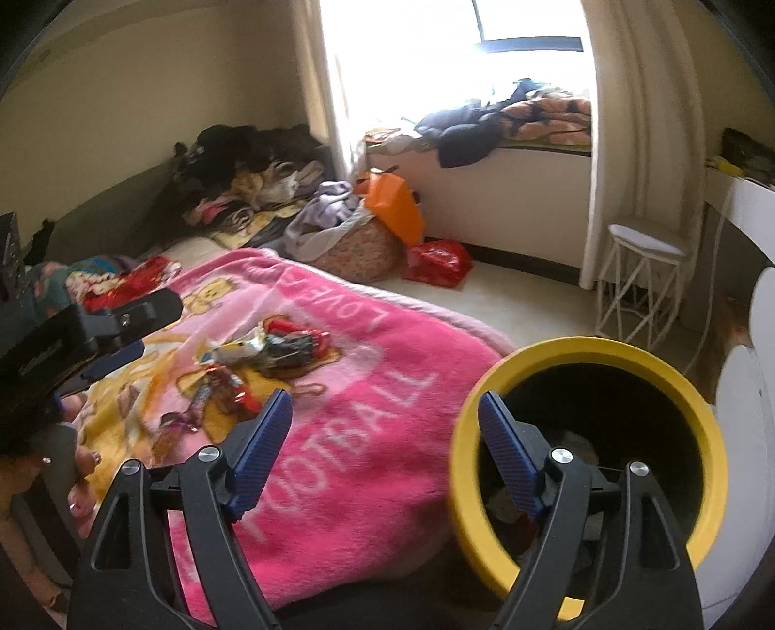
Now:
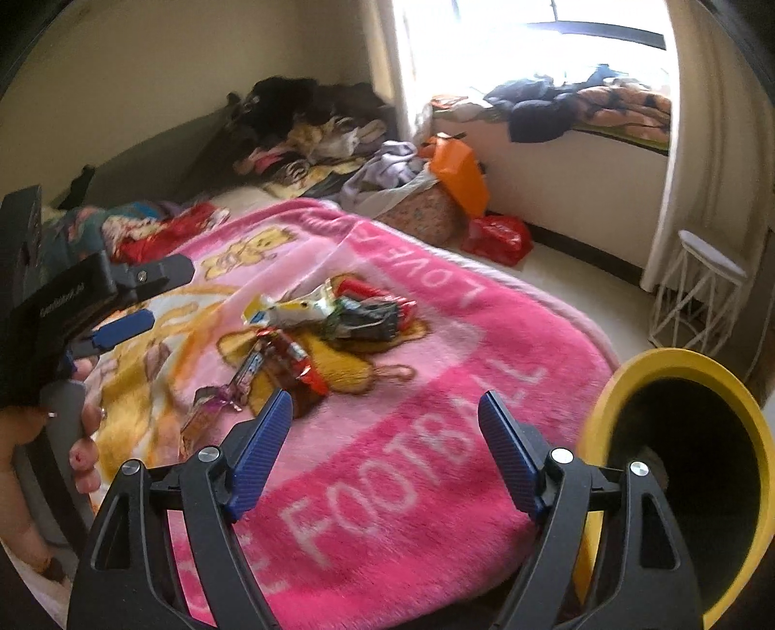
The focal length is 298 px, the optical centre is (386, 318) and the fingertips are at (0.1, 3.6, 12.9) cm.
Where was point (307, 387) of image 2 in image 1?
[245, 407]
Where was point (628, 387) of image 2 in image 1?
[508, 377]
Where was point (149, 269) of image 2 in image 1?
[133, 311]
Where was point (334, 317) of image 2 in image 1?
[264, 352]
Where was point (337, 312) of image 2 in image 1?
[266, 347]
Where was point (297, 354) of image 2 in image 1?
[235, 383]
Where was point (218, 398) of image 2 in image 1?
[178, 420]
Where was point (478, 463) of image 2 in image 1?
[374, 452]
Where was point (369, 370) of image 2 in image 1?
[290, 390]
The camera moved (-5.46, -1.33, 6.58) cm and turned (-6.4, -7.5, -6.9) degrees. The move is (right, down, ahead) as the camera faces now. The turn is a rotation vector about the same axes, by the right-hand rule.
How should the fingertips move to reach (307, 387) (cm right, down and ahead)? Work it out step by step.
Same point in image 1: (245, 407)
Lens distortion: too large to triangulate
Estimated depth ≈ 25.8 cm
Right of the camera ≈ -7.1 cm
Down from the camera ≈ 6.2 cm
Offset = (right, down, depth) − fingertips = (-7.1, 6.2, 25.8) − (0.1, 3.6, 12.9) = (-7.2, 2.6, 12.9) cm
Between the fingers? no
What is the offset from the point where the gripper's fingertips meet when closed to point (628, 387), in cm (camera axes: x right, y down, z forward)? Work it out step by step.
Same point in image 1: (508, 377)
Lens distortion: too large to triangulate
Estimated depth ≈ 17.0 cm
Right of the camera ≈ 18.9 cm
Down from the camera ≈ 5.4 cm
Offset = (right, down, depth) − fingertips = (18.9, 5.4, 17.0) − (0.1, 3.6, 12.9) = (18.8, 1.8, 4.1) cm
Between the fingers? no
